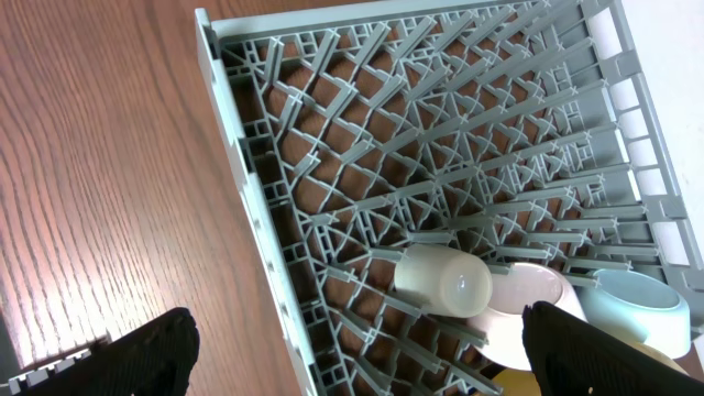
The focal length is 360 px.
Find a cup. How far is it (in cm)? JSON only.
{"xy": [447, 278], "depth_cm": 32.5}
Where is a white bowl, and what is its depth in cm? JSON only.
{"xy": [505, 331], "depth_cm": 34.0}
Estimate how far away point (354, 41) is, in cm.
42.0
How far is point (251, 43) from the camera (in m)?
0.381
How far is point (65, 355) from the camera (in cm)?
31.9
